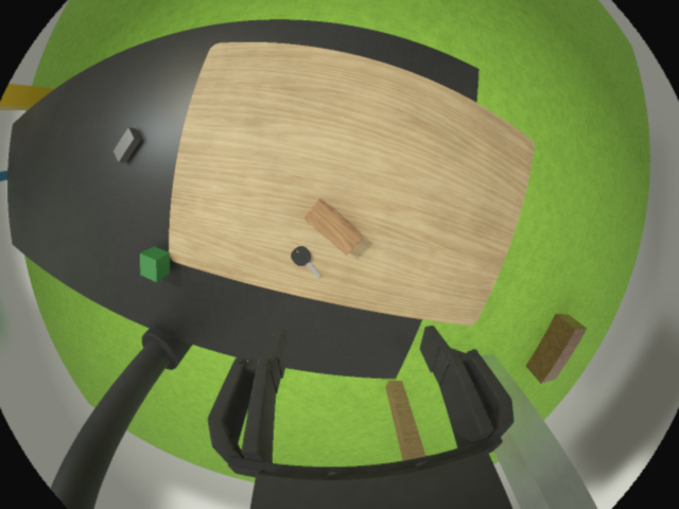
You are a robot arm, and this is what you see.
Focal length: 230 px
Query: How far does the camera sit from the key seen at (x=303, y=259)? A rough figure will do.
Result: 28 cm
Query: Which is the far one, the block seen at (x=332, y=226) or point (x=155, y=301)?
Result: point (x=155, y=301)
Query: What's the range from the camera to point (x=486, y=93)? A rough figure will do.
Result: 89 cm
Query: How far is point (x=365, y=445) from me, looking through this camera? A rough figure will do.
Result: 179 cm
Query: Give the range difference of point (x=552, y=263) relative to point (x=277, y=180). A rough figure will do.
Result: 97 cm
Query: in the picture how much farther away point (x=432, y=13) is than point (x=439, y=136)
A rough figure will do.
Result: 48 cm
Query: Compute the norm of the vector from point (x=155, y=301) to the block seen at (x=332, y=226). A rough figure will do.
Result: 33 cm
Query: Estimate how far point (x=277, y=180) lies from the key seen at (x=303, y=259) in the physical scene. A rough figure will do.
Result: 10 cm
